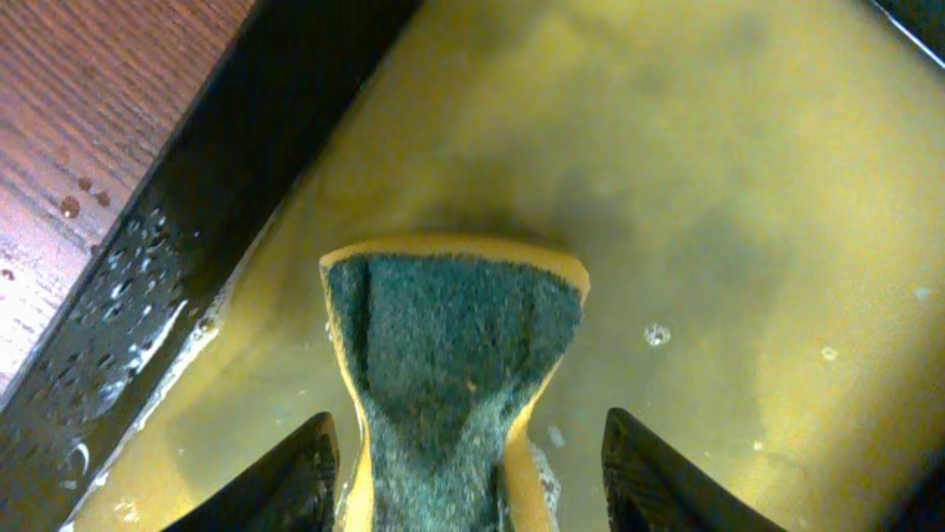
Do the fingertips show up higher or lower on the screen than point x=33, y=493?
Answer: Higher
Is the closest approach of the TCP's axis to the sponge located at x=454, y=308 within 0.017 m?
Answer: No
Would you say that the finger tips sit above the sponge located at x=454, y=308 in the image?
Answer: No
